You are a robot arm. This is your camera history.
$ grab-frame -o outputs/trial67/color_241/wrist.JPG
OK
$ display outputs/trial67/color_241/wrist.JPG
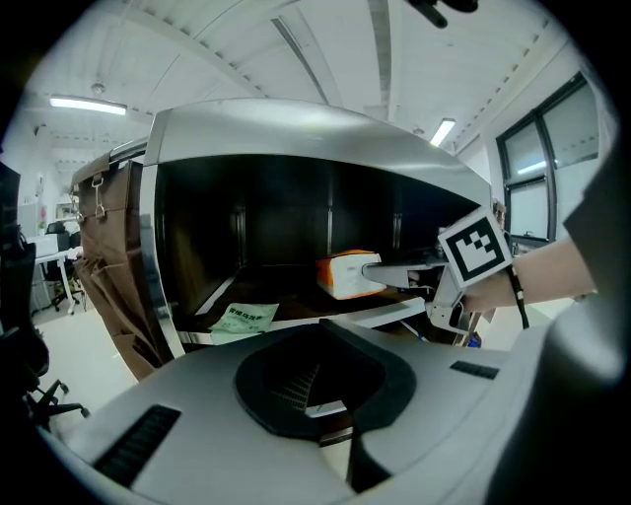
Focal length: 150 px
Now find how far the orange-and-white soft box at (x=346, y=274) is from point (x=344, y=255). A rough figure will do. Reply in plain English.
The Euclidean distance from point (x=344, y=255) to the orange-and-white soft box at (x=346, y=274) measures 1 in.
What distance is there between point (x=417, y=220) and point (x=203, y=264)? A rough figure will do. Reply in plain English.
Point (x=417, y=220) and point (x=203, y=264) are 32 in apart.
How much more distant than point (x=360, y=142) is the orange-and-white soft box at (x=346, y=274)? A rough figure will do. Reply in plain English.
Taking point (x=360, y=142) as the reference, the orange-and-white soft box at (x=346, y=274) is farther away by 3 in.
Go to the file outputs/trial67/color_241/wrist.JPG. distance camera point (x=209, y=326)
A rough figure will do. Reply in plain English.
Judging by eye, point (x=209, y=326) is 7 in from the camera.
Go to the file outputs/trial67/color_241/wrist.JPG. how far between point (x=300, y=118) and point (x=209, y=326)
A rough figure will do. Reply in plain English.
Straight-line distance, point (x=300, y=118) to point (x=209, y=326): 12 in.
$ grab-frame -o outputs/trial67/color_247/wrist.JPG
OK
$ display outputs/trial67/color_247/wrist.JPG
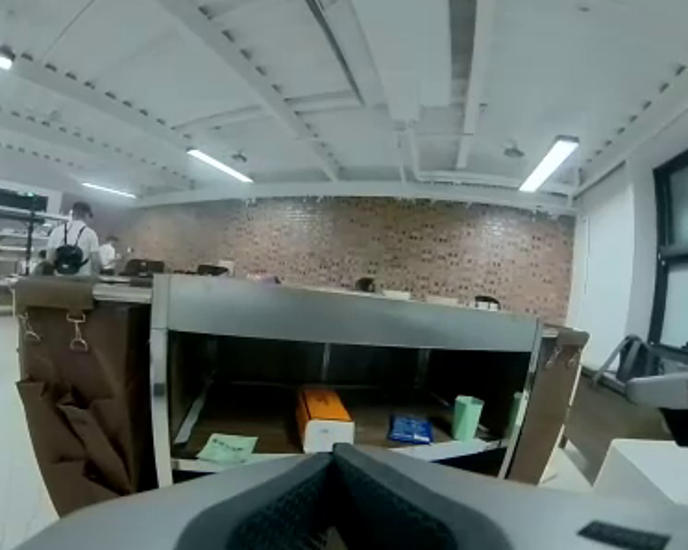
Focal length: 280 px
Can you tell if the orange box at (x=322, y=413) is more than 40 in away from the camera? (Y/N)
N
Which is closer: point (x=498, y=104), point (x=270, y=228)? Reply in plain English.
Between point (x=498, y=104) and point (x=270, y=228), the one that comes first in depth is point (x=498, y=104).
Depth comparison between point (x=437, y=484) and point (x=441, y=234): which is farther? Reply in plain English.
Comparing how far point (x=437, y=484) and point (x=441, y=234) are from the camera, the farther is point (x=441, y=234).
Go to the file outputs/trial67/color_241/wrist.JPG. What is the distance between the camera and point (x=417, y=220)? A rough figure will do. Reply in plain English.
Judging by eye, point (x=417, y=220) is 24 in from the camera.
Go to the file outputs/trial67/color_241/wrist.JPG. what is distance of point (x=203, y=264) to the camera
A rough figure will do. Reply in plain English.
The scene depth at point (x=203, y=264) is 10 in.
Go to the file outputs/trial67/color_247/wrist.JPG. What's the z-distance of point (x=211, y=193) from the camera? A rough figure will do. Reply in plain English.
Point (x=211, y=193) has a depth from the camera of 185 in.
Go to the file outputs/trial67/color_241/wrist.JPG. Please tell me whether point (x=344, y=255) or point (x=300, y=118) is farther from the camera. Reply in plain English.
Of point (x=344, y=255) and point (x=300, y=118), the one sitting further away is point (x=344, y=255).
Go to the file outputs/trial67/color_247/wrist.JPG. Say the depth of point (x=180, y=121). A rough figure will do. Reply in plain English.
Relative to the camera, point (x=180, y=121) sits at a depth of 118 in.
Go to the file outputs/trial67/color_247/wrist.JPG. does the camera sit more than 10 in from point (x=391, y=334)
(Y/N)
Y
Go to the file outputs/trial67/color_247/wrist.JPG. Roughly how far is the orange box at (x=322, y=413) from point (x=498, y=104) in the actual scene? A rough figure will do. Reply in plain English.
As the crow flies, the orange box at (x=322, y=413) to point (x=498, y=104) is 117 in.
